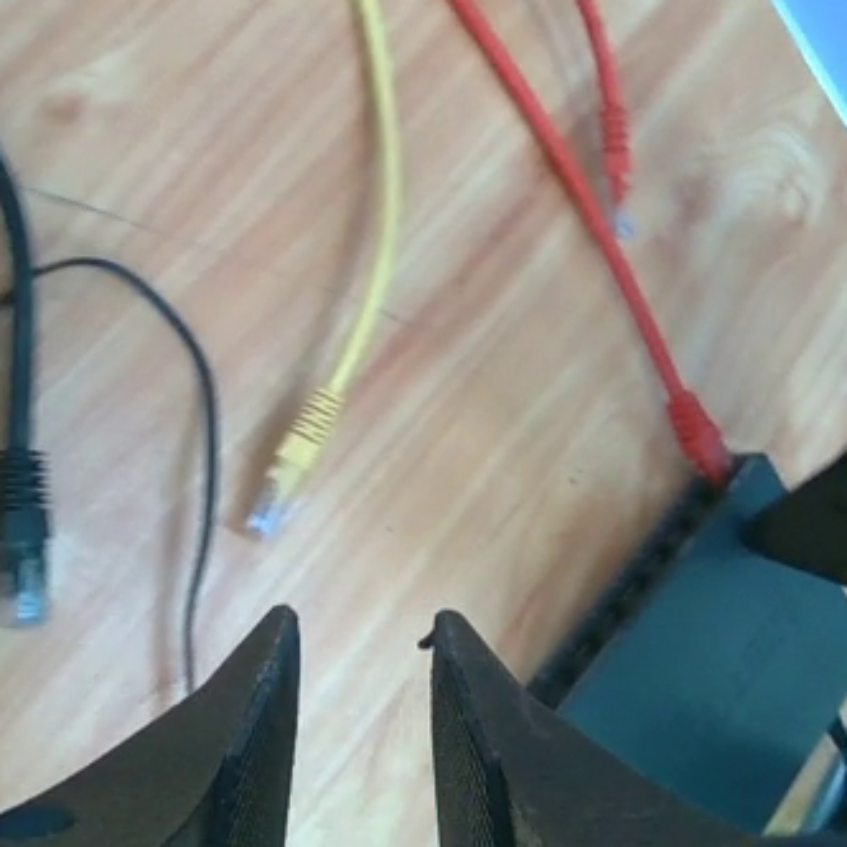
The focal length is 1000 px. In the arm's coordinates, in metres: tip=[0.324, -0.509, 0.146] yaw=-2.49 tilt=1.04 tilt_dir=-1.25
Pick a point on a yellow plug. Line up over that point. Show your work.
Yellow plug: pixel (311, 431)
Going straight down, the gripper lands at: (128, 623)
Gap right in the picture ≈ 0.050 m
Gap up in the picture ≈ 0.055 m
Picture right, in the arm's axes = (cos(yaw), sin(yaw)) = (cos(-2.49), sin(-2.49)) = (-0.795, -0.606)
Picture up, in the arm's axes = (-sin(yaw), cos(yaw)) = (0.606, -0.795)
Move = gap right × picture right + gap up × picture up = 0.050 × (-0.795, -0.606) + 0.055 × (0.606, -0.795) = (-0.006, -0.074) m
New position = tip + move = (0.324, -0.509) + (-0.006, -0.074) = (0.318, -0.583) m
Length of the move = √((-0.006)² + (-0.074)²) = 0.074 m
Already lined up (within 0.02 m)? 0.074 ≥ 0.02, so no
